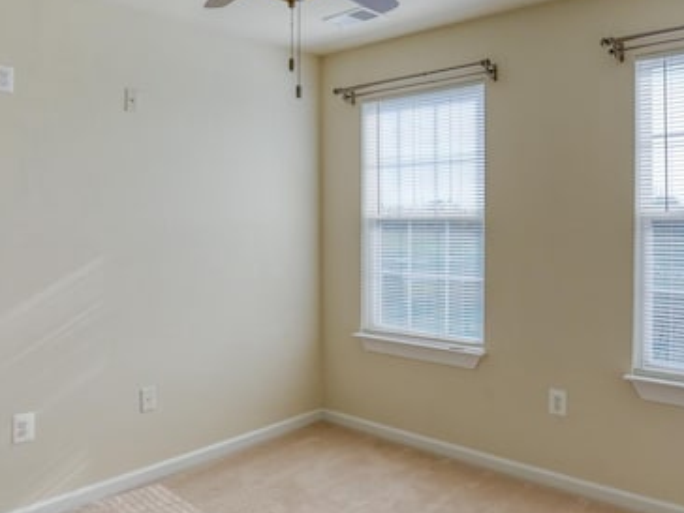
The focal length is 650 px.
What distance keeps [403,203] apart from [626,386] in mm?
1658

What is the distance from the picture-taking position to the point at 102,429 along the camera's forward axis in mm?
3367

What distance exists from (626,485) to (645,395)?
1.51 ft

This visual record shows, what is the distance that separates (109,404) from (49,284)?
702 millimetres

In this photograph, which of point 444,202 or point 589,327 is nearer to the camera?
point 589,327

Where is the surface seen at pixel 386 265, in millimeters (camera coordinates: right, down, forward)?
(287, 56, 4107)

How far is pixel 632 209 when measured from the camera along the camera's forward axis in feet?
9.68

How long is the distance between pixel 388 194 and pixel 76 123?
6.00 ft

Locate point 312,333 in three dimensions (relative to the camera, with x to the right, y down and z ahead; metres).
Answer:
(-0.19, 0.52, 4.42)

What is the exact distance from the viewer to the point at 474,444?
3642 mm

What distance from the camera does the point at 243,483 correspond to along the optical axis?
346 centimetres

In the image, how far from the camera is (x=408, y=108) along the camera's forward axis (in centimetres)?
390

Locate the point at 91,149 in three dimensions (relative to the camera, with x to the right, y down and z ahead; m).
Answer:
(-1.24, -0.54, 3.26)

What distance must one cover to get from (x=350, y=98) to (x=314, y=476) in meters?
2.29

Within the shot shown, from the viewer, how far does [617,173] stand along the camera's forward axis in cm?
299

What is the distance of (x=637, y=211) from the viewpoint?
2946mm

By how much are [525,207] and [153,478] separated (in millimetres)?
2438

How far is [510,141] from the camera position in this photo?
3.39 m

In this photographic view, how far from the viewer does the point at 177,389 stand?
3.67 meters

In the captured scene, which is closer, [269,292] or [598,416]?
[598,416]
